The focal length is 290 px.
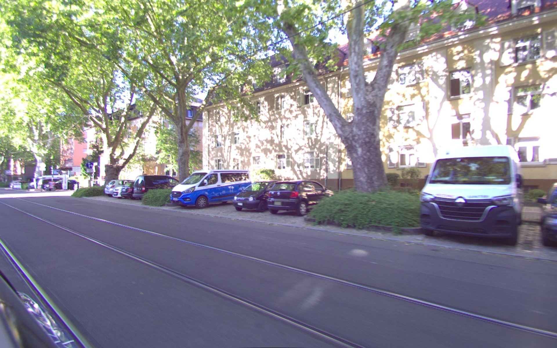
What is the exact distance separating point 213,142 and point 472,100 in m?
26.5

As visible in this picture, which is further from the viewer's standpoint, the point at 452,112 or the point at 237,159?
the point at 237,159

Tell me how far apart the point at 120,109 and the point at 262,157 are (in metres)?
16.3

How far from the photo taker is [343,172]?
24.3 meters

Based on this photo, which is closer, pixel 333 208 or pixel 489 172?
pixel 489 172

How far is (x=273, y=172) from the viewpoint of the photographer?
85.3 feet

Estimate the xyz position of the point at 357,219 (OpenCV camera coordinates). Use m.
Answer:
(2.56, 1.37, 8.85)

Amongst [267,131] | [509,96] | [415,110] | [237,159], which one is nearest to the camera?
[509,96]

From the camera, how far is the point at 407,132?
2091 centimetres

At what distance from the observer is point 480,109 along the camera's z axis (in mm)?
17903

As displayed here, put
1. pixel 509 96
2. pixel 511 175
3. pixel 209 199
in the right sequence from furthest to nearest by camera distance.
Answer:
pixel 509 96 > pixel 209 199 > pixel 511 175

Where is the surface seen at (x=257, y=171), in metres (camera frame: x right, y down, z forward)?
(-1.52, -0.13, 26.53)

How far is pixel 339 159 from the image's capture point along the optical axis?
24.4 m

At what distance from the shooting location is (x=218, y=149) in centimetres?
3494

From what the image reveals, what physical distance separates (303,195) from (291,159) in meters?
16.1

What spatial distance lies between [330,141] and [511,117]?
12.0 m

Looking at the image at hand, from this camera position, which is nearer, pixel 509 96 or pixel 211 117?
pixel 509 96

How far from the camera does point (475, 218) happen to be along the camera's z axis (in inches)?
256

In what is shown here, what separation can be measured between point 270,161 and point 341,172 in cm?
783

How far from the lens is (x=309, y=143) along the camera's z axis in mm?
26228

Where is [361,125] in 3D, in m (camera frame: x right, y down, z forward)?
(3.06, -1.63, 10.12)

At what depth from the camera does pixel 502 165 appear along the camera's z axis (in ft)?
25.9

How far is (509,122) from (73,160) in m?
88.4
